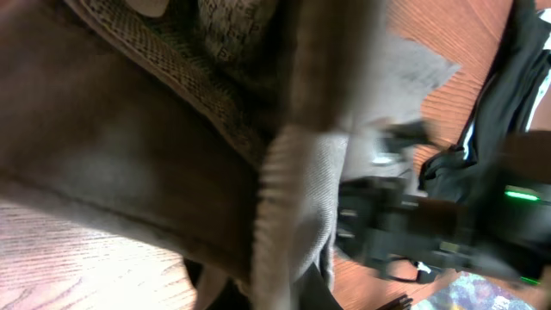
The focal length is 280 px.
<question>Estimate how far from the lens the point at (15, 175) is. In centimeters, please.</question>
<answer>15.1</answer>
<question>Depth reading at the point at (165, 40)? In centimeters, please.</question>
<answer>17.9</answer>
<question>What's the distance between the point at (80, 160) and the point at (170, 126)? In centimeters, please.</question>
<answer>5.5</answer>
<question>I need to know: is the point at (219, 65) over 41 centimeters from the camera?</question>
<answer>No</answer>
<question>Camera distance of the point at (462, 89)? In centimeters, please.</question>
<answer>51.3</answer>
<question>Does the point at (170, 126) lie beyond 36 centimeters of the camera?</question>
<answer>No</answer>
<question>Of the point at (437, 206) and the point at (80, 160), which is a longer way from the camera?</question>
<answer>point at (437, 206)</answer>
